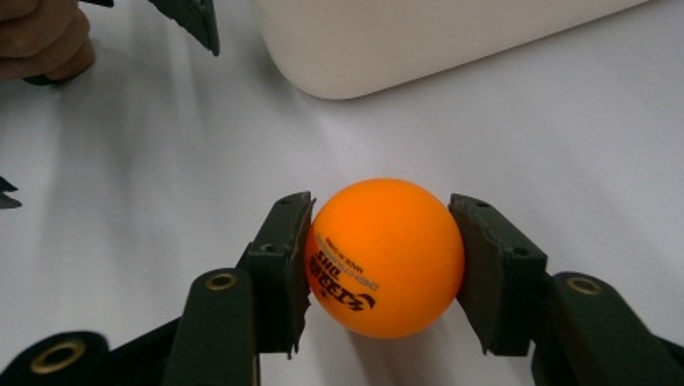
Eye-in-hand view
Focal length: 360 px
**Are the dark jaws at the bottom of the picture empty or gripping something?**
Gripping something

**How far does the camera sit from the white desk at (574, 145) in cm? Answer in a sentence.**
The range from the camera to the white desk at (574, 145) is 14.9 centimeters.

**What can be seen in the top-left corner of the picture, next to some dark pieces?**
It is part of a person's hand with curled fingers.

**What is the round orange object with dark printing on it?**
It is a table tennis ball.

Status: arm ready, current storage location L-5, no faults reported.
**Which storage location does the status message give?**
L-5

